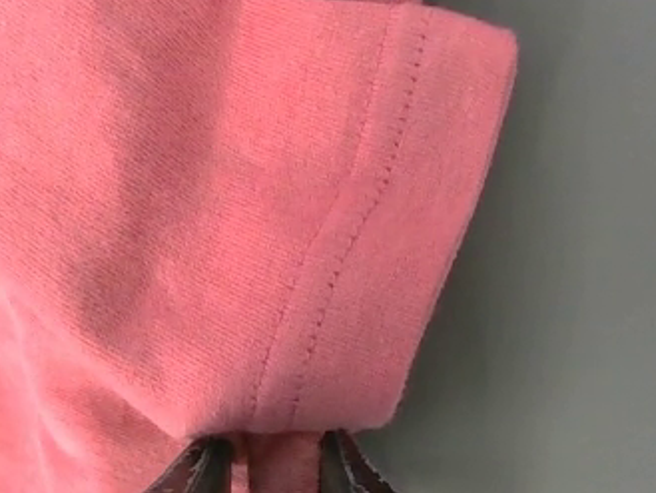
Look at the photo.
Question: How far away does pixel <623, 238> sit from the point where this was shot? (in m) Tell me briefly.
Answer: Close to 0.123 m.

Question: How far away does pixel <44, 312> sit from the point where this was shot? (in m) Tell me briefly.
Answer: Close to 0.138 m.

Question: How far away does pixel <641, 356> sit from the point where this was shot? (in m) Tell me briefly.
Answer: Close to 0.126 m.

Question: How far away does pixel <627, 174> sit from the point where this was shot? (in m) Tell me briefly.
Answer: Close to 0.121 m.

